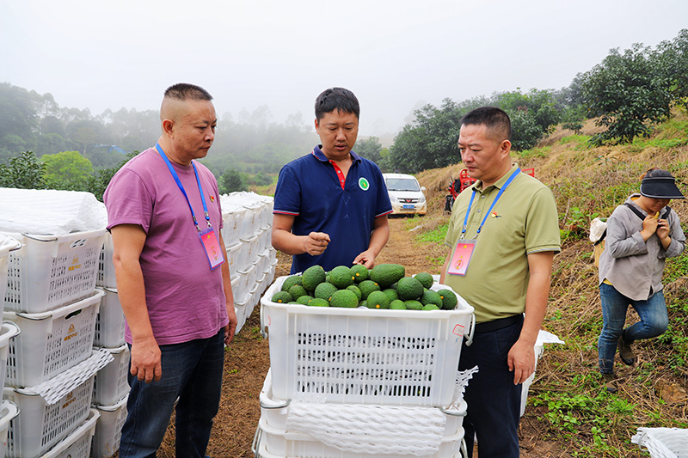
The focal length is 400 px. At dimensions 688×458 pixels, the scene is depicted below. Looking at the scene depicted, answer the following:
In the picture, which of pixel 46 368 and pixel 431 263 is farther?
pixel 431 263

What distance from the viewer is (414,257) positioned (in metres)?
9.79

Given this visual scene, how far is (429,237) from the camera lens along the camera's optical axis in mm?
11789

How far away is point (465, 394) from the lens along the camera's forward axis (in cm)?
212

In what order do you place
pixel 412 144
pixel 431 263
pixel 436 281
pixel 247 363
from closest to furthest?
pixel 436 281
pixel 247 363
pixel 431 263
pixel 412 144

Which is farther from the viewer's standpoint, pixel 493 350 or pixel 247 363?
pixel 247 363

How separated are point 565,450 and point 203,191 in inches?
135

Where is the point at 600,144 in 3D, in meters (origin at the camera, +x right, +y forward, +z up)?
(8.65, 13.41, 2.84)

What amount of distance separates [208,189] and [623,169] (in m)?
8.47

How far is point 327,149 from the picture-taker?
2.45 m

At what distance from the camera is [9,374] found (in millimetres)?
2314

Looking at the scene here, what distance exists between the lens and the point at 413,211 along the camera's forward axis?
56.0ft

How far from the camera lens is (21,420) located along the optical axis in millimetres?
2309

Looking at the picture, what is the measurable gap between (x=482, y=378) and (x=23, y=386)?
2586 mm

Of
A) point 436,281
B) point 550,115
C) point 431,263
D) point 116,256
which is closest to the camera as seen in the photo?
point 116,256

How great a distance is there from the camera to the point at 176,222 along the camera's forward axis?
2049mm

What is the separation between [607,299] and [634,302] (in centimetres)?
21

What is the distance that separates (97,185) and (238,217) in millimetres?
5786

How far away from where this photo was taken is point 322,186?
2449mm

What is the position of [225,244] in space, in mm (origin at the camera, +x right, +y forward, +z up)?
(-1355, 4562, -177)

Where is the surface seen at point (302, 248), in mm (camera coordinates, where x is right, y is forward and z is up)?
(-236, 2254, -112)

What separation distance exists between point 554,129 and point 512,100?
10.9ft

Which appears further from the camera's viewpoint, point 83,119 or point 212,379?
point 83,119
